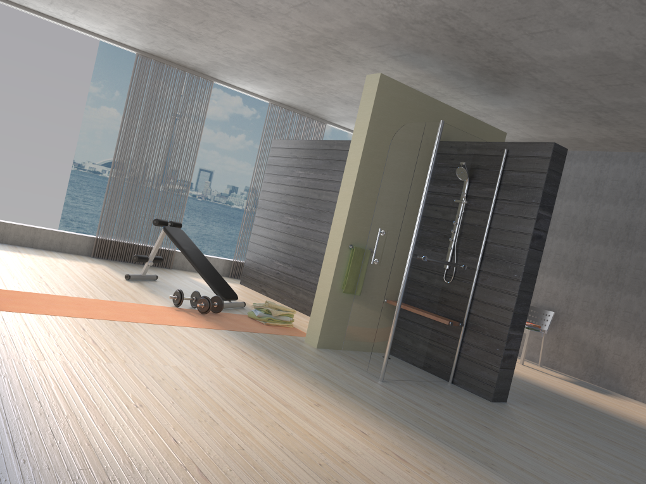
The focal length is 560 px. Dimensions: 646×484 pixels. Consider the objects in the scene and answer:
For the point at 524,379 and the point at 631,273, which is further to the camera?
the point at 631,273

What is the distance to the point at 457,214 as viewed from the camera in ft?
15.0

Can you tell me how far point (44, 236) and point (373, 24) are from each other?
4.94 meters

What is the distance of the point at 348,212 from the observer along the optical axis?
4996mm

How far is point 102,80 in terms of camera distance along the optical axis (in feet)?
117

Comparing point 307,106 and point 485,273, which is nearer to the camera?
point 485,273

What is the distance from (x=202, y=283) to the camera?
737 centimetres

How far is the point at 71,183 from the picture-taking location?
35.8 metres

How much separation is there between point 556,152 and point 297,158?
146 inches

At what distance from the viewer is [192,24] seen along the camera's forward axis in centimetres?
566

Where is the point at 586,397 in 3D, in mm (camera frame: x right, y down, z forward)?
(2653, 1567, 5648)

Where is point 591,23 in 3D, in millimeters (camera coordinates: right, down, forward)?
(1758, -1432, 3673)

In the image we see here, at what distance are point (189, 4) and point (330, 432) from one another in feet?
13.1

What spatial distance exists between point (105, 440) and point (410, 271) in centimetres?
264

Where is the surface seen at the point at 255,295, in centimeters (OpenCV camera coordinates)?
(-88, 70, 734)

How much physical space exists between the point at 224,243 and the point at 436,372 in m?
33.1

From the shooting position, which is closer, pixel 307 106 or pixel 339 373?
pixel 339 373

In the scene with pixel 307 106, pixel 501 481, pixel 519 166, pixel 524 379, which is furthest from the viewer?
pixel 307 106

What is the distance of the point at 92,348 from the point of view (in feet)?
11.5

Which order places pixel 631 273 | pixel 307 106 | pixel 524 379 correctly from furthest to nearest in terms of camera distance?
pixel 307 106
pixel 631 273
pixel 524 379

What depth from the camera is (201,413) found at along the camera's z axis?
2.86 m

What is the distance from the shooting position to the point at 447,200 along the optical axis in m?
4.47

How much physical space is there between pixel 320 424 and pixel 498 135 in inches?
160
